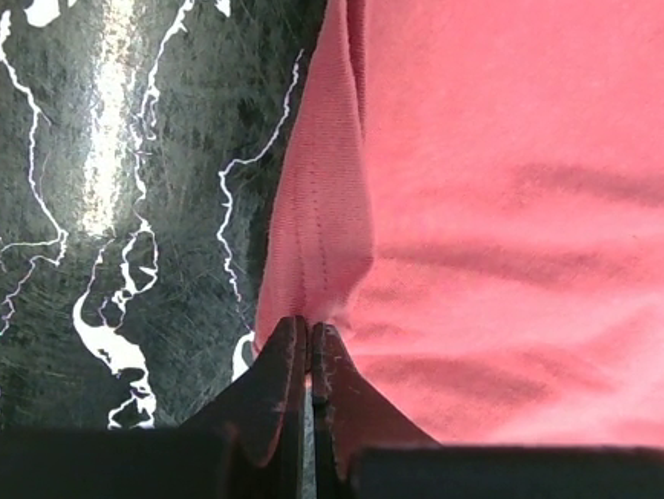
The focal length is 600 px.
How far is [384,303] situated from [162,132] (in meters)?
0.083

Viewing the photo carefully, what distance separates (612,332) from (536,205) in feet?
0.176

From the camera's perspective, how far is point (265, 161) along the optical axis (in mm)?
174

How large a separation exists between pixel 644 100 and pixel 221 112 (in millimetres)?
117

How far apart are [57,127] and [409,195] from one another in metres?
0.102

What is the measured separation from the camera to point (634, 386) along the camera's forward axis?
0.208 m

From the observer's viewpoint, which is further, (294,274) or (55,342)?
(55,342)

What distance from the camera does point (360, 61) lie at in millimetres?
150

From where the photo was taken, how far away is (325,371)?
0.357 feet

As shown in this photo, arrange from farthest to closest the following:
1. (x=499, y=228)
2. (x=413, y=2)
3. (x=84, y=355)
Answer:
(x=84, y=355), (x=499, y=228), (x=413, y=2)

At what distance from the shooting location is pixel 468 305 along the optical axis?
0.188 metres

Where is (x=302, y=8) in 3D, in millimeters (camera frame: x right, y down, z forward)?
(-8, -62, 155)

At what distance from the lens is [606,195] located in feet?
0.574

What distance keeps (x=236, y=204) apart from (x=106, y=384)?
86 millimetres

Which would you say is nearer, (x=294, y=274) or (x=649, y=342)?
(x=294, y=274)

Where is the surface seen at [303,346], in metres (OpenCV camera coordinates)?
(-0.006, 0.021, 0.126)

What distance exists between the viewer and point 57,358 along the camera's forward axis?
0.665 feet

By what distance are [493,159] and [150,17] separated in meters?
0.101

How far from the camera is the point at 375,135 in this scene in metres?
0.167

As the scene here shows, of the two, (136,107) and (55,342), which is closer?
(136,107)

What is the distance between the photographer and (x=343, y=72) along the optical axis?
14.3 centimetres

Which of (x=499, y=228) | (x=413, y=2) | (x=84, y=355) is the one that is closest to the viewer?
(x=413, y=2)

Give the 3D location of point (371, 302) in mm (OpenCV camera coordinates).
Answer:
(12, 16, 186)
